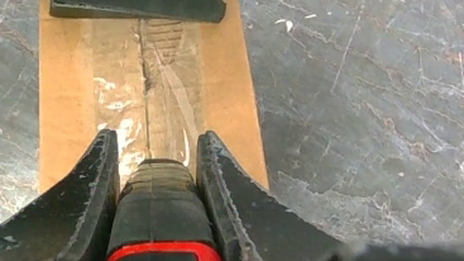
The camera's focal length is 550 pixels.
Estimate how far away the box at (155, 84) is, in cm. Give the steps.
Real span: about 9.5 cm
Opposite edges: (40, 87), (252, 82)
Span in pixels = sqrt((252 - 40)^2 + (87 - 82)^2) = 212 px
Distance = focal length * real span / span in pixels = 550 * 9.5 / 212 = 24.6 cm
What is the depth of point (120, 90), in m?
0.24
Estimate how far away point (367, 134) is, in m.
0.35
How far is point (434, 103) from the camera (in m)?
0.36
